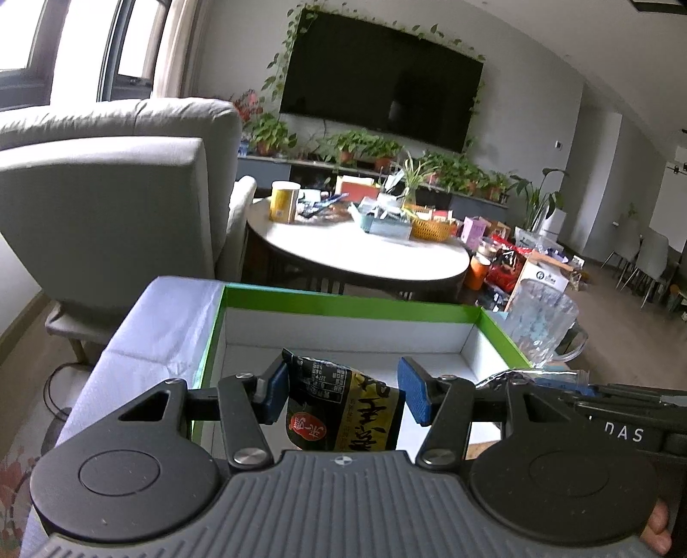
### Can you tell how far the red round sticker near 309,426 is from the camera?
0.13 m.

### Which object, pixel 291,110 or pixel 406,441, has more distance to the camera?
Pixel 291,110.

### How much distance separates the camera from the wall near 524,93?
2.38 m.

### How far is pixel 308,97 away from pixel 80,188?
2.26 m.

### Pixel 308,97 is less than 1 m from camera, true?
No.

